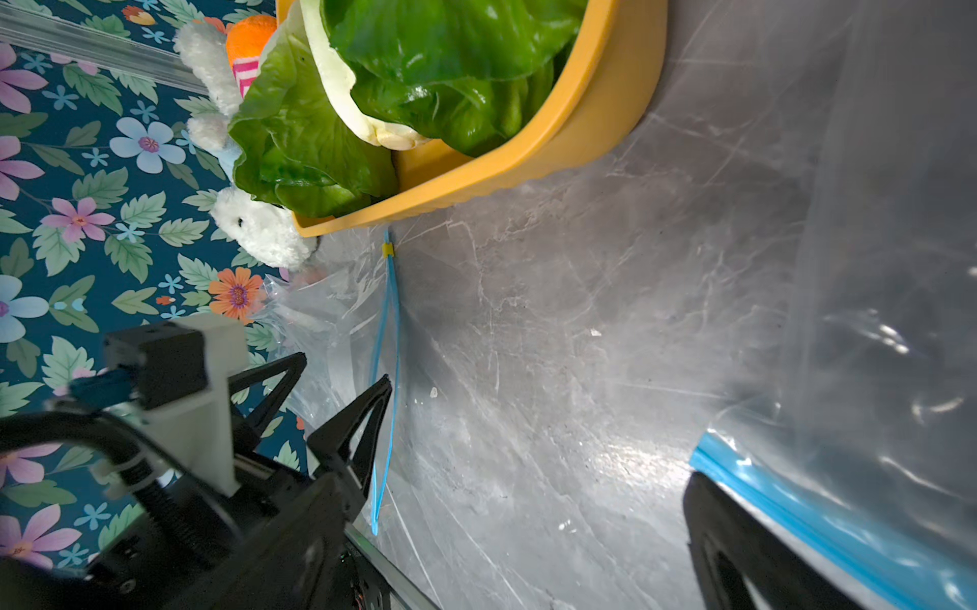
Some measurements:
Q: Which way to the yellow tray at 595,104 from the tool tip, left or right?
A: Right.
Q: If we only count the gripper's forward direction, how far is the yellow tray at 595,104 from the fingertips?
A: 6.8 cm.
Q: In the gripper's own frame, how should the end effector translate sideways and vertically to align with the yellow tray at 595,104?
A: 2.9 cm to the right / 9.0 cm up.
